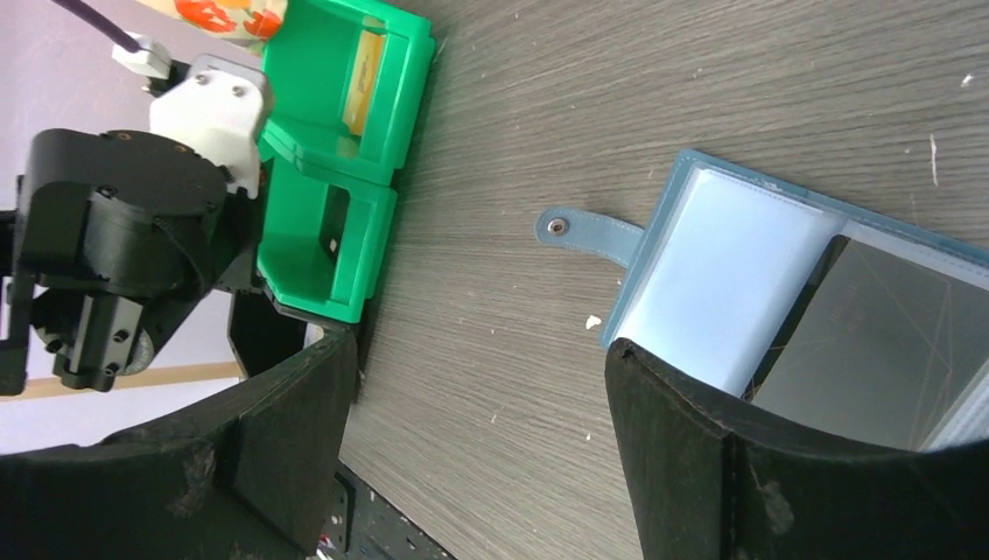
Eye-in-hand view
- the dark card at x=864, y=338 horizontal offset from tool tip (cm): 12.2 right
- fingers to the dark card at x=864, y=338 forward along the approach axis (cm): 0.6
